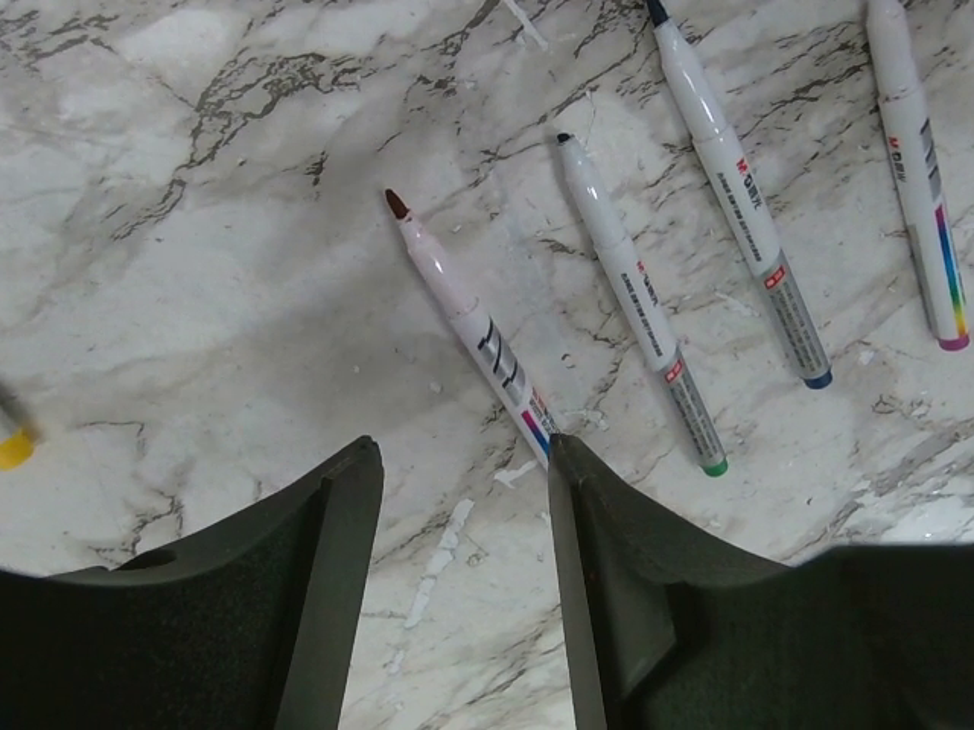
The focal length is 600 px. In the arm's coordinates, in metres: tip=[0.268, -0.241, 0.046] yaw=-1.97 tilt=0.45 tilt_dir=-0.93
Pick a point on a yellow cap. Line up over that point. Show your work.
Yellow cap: pixel (15, 449)
Spot straight below the gripper: (442, 389)
Gap right in the picture ≈ -0.107 m
Gap up in the picture ≈ 0.002 m
Picture right, in the arm's axes = (cos(yaw), sin(yaw)) = (cos(-1.97), sin(-1.97)) = (-0.389, -0.921)
Picture up, in the arm's axes = (-sin(yaw), cos(yaw)) = (0.921, -0.389)
Move = gap right × picture right + gap up × picture up = -0.107 × (-0.389, -0.921) + 0.002 × (0.921, -0.389) = (0.043, 0.098) m
Target = tip + move = (0.268, -0.241) + (0.043, 0.098) = (0.311, -0.143) m
Length of the move = √(0.043² + 0.098²) = 0.107 m
Lined up before the move (within 0.02 m)? 0.107 ≥ 0.02, so no
